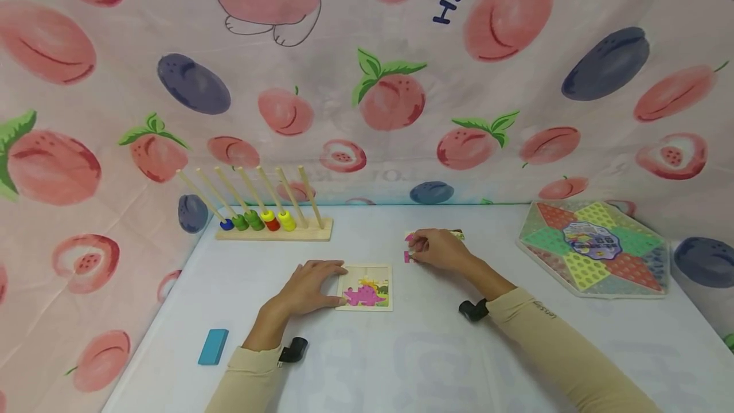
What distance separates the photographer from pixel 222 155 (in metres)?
0.57

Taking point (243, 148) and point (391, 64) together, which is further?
point (243, 148)

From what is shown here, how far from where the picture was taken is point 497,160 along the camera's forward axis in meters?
0.55

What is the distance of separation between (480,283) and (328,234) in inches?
13.44

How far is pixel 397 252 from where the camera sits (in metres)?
0.60

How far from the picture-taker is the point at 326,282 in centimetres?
56.8

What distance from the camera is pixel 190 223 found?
63.5 cm

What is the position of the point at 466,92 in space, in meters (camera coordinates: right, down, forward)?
(0.157, -0.198, 0.428)

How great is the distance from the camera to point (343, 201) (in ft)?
2.30

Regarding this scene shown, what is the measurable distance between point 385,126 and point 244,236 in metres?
0.44

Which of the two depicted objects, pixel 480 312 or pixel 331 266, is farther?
pixel 331 266

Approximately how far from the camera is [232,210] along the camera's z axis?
63.1 centimetres

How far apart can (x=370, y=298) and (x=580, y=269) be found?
414 millimetres

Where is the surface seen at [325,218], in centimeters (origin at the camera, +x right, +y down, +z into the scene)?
(-9.6, 3.0, 67.3)

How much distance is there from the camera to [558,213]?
0.63 meters

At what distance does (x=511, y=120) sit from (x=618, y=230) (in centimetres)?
39.5

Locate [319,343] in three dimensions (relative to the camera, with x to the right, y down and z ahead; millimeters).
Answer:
(-82, 266, 485)

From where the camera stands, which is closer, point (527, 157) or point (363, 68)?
point (363, 68)

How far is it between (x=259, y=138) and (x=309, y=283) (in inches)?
12.29

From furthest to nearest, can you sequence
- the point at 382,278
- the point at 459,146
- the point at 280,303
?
the point at 382,278, the point at 459,146, the point at 280,303

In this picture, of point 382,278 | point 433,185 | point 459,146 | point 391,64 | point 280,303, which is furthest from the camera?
point 433,185

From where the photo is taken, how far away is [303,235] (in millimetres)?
646

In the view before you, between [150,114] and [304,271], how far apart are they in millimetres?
421
